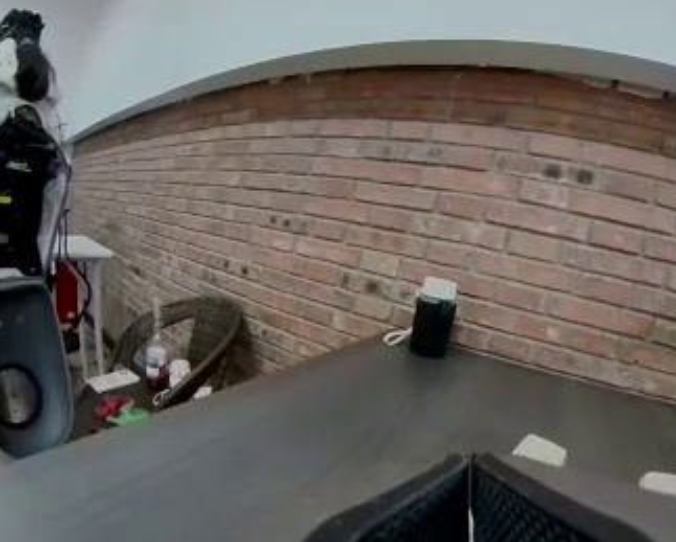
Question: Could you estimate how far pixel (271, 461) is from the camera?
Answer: 288mm

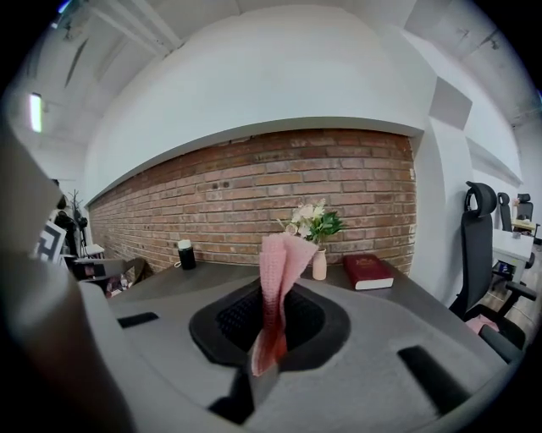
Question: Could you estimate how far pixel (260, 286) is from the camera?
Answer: 87mm

